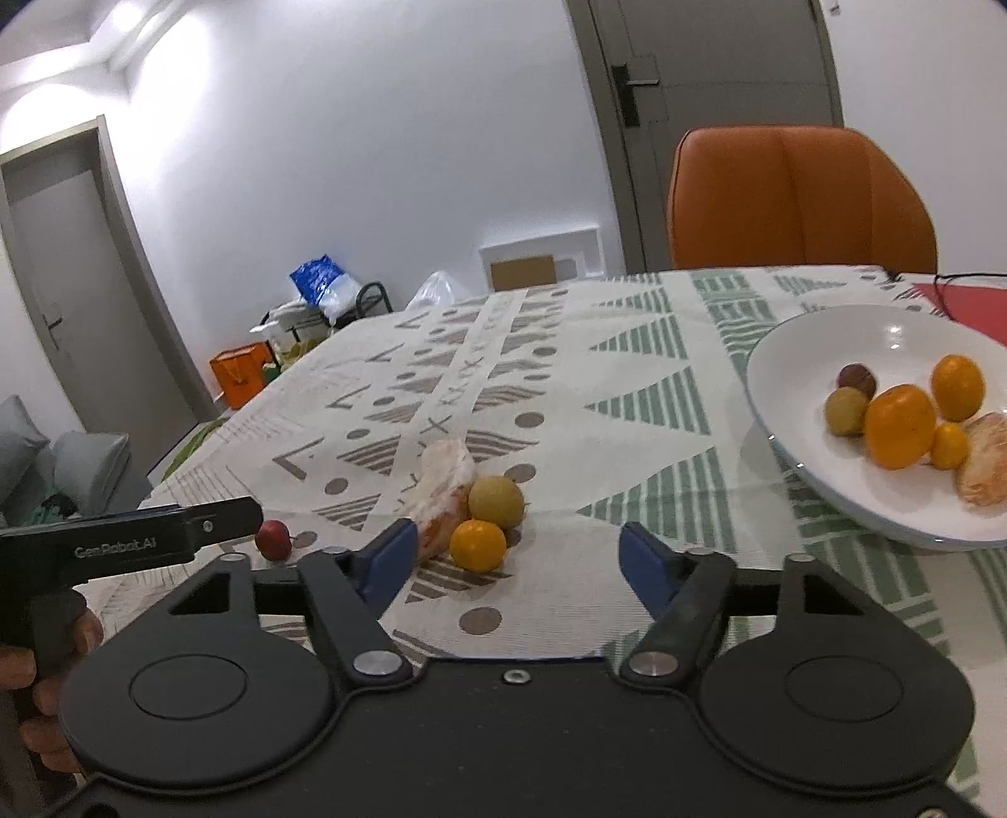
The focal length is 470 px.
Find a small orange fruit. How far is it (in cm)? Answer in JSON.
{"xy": [477, 546], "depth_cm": 20.1}
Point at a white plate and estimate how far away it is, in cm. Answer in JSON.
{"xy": [914, 506], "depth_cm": 15.6}
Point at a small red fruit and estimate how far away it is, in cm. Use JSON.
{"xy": [274, 543], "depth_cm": 23.5}
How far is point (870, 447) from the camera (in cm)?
17.9
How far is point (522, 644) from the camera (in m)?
0.170
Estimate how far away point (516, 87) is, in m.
1.327
